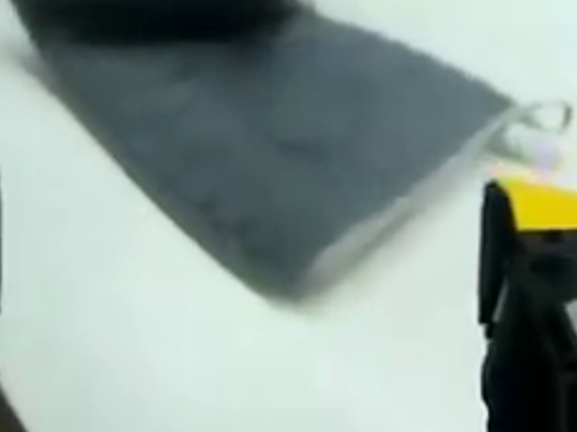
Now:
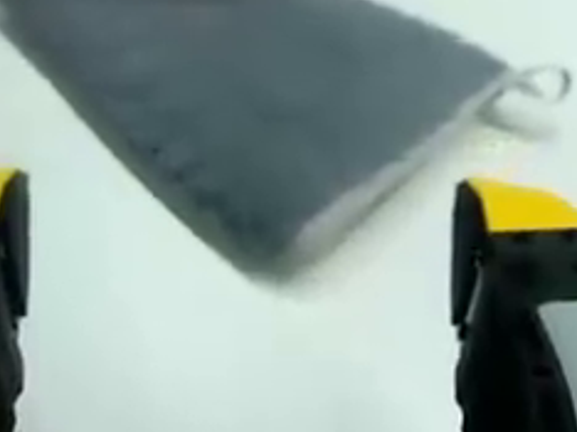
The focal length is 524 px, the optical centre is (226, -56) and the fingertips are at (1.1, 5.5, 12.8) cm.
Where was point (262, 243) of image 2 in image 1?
[280, 270]
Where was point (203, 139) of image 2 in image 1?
[222, 171]
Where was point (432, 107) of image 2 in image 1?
[441, 140]
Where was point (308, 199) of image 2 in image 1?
[323, 227]
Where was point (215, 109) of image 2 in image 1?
[234, 143]
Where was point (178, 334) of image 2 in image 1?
[201, 355]
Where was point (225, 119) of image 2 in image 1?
[243, 152]
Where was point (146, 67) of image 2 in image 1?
[167, 102]
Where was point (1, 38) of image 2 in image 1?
[28, 71]
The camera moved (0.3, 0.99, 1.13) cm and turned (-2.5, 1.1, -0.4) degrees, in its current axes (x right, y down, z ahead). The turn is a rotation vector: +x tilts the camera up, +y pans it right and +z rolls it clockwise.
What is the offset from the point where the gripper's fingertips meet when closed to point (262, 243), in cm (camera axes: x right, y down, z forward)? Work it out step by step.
In image 1: (280, 270)
Lens distortion: too large to triangulate
Depth by eye ≈ 16.1 cm
Right of the camera ≈ 1.3 cm
Down from the camera ≈ 10.4 cm
Offset = (right, down, depth) - fingertips = (1.3, 10.4, 16.1) - (1.1, 5.5, 12.8) = (0.2, 4.9, 3.3) cm
If I closed now, would that point be between the fingertips? no
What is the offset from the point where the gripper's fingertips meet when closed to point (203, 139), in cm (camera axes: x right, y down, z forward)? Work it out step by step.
In image 1: (222, 171)
Lens distortion: too large to triangulate
Depth by eye ≈ 20.1 cm
Right of the camera ≈ -0.9 cm
Down from the camera ≈ 7.9 cm
Offset = (right, down, depth) - fingertips = (-0.9, 7.9, 20.1) - (1.1, 5.5, 12.8) = (-2.0, 2.4, 7.3) cm
If I closed now, would that point be between the fingertips? no
